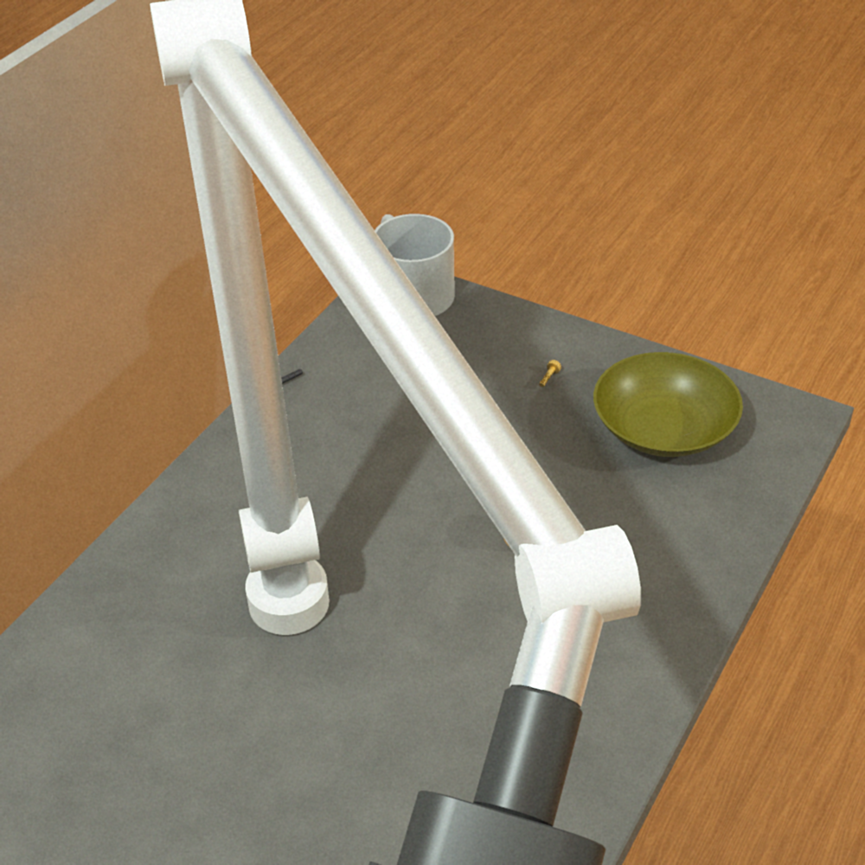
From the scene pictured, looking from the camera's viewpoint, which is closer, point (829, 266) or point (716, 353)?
point (716, 353)

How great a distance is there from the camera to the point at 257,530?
1.14 m

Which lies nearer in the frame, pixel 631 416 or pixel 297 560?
pixel 297 560

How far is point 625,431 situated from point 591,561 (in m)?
0.61

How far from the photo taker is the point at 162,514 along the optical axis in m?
1.32

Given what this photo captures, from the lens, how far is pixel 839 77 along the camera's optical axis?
3437 mm

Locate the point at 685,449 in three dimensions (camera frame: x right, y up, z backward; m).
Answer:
(0.239, -0.016, -1.315)

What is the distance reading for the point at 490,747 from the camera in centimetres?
76.5

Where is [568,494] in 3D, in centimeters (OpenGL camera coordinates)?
(13.0, -5.9, -132.8)

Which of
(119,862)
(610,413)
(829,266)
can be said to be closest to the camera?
(119,862)

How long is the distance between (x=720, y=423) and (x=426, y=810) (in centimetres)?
72.5

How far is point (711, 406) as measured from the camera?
1.40 m

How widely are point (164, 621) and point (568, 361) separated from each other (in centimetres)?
51.1

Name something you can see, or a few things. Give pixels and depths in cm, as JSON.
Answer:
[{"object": "bolt", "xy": [552, 369], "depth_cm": 144.4}, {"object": "mug", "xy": [421, 245], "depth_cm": 155.9}]

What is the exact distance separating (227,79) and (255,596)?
18.79 inches

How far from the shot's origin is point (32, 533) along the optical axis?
160.4cm

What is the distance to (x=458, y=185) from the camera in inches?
123.15

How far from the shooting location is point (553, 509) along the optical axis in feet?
2.62
